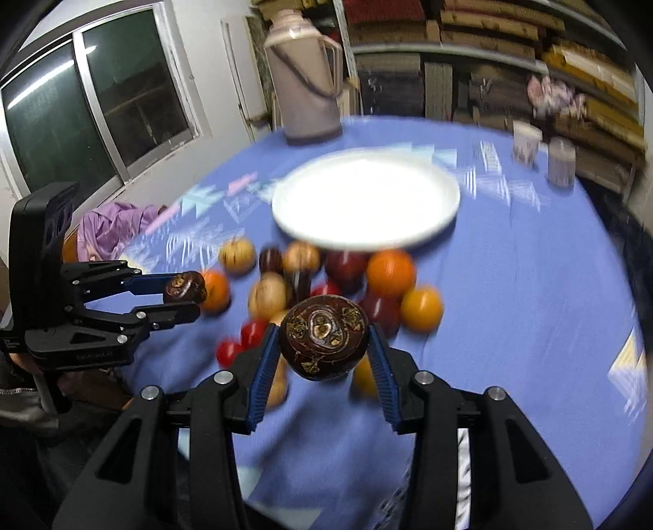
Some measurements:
### With depth measured from the camera, does `depth(the dark brown fruit at pixel (325, 334)) < depth(the tall beige thermos jug)` hold?
yes

### If the dark brown fruit at pixel (325, 334) and the tall beige thermos jug were towed in a line straight toward the camera, would the tall beige thermos jug be in front?
no

